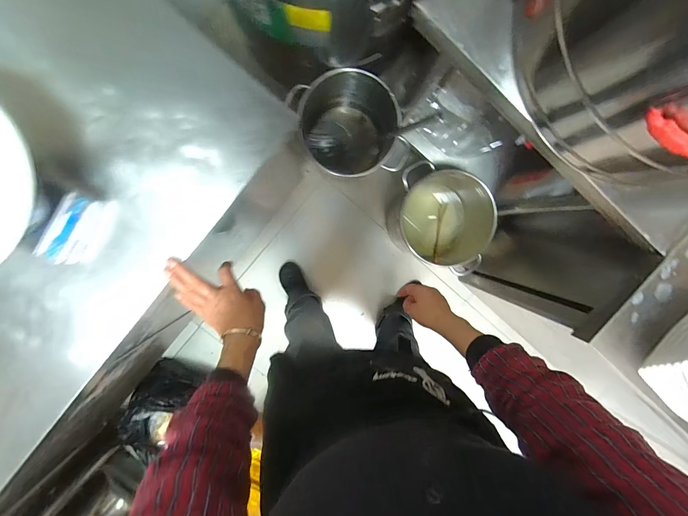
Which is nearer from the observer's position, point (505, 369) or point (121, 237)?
point (505, 369)

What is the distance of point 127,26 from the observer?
0.448 meters

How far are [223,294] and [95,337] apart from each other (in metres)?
0.229

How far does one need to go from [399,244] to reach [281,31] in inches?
34.63

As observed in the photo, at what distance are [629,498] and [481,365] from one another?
0.646 feet

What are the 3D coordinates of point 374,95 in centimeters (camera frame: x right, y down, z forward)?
(10.1, -54.2, 104.2)

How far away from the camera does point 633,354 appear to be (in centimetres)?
55.6

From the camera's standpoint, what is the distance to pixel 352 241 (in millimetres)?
1382

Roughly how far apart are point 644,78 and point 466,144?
70.1cm

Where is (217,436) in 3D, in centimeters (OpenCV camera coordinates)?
(-13.3, 18.8, 32.9)

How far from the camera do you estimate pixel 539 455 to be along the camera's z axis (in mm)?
309

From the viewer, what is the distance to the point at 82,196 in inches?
17.16

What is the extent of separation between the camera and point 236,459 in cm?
33.4

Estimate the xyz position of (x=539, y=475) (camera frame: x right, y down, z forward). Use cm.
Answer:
(18.9, 21.0, 30.0)

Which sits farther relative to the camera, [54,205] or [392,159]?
[392,159]

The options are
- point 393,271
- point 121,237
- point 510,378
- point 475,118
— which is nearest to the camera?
point 510,378

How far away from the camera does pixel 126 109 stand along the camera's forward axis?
449 mm

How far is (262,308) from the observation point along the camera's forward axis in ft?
1.679

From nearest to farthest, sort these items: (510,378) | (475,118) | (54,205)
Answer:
(510,378) → (54,205) → (475,118)

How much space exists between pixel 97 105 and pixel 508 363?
659mm

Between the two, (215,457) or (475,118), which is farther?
(475,118)

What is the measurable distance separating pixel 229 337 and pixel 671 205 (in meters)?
0.774

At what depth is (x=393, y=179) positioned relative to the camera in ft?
4.076
